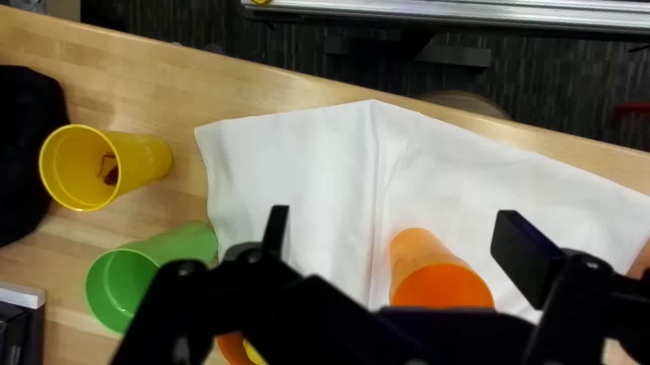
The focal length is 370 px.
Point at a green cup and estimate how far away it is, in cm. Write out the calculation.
Position in the image: (123, 270)
Opposite edges: (92, 310), (200, 222)
Size in the image = √((200 − 92)² + (310 − 222)²) = 139 px
Real size ≈ 15.9 cm
Distance = focal length × real size ÷ size in the image = 370 × 15.9 ÷ 139 = 42.3 cm
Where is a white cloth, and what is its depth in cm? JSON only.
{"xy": [378, 171], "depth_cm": 45.1}
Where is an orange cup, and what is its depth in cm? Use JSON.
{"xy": [436, 283], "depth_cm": 31.5}
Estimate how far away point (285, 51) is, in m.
1.499
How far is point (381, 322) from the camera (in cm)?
7.9
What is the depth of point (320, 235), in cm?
46.8
